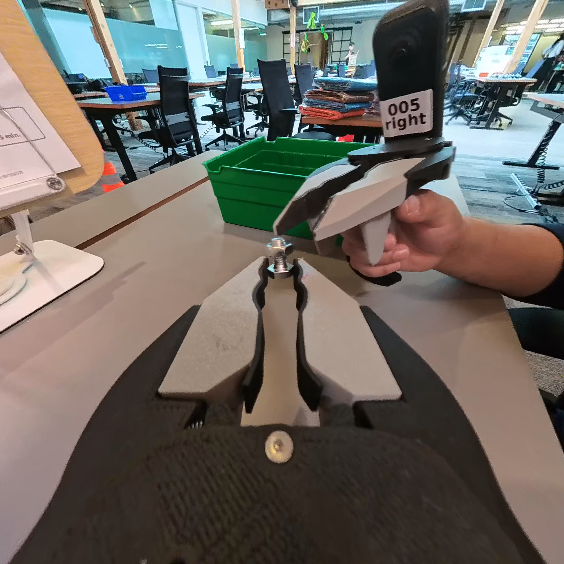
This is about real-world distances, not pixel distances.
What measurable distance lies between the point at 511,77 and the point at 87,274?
678.5 cm

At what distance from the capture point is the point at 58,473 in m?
0.165

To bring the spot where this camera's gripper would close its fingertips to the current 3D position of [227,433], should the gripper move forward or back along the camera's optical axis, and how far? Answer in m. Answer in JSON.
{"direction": "back", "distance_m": 0.101}

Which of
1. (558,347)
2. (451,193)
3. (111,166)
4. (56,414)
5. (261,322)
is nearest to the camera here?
(261,322)

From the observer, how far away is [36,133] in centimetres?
23.6

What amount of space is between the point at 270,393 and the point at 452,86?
7.329m

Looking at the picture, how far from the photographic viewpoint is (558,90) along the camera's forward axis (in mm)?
4299

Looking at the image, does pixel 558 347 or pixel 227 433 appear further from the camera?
pixel 558 347

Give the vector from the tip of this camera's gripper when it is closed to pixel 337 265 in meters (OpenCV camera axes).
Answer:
(0.079, -0.010, 0.185)

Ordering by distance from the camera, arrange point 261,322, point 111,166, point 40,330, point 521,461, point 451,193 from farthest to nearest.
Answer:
1. point 111,166
2. point 451,193
3. point 40,330
4. point 521,461
5. point 261,322

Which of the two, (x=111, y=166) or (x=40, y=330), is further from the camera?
(x=111, y=166)

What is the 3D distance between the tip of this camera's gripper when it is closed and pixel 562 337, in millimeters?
415

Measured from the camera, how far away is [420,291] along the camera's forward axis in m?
0.294

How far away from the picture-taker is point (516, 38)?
4.684 meters

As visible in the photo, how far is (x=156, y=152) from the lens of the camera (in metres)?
3.744

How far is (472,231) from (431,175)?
0.142m

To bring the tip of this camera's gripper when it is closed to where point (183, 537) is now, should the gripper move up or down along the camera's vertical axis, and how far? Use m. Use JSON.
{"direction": "down", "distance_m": 0.056}

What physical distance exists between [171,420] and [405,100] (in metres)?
0.250

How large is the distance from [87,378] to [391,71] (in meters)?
0.360

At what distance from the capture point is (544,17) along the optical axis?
4.575 meters

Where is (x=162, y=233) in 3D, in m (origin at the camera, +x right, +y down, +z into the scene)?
(-0.206, -0.084, 0.410)

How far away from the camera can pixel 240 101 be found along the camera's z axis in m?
3.527

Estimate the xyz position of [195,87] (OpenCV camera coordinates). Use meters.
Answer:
(-1.095, -2.454, 2.984)

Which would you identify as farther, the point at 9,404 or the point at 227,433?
the point at 9,404

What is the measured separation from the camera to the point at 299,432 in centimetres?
5.2

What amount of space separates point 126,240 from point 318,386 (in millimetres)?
434

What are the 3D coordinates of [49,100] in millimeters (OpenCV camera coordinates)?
(-239, -187, 244)
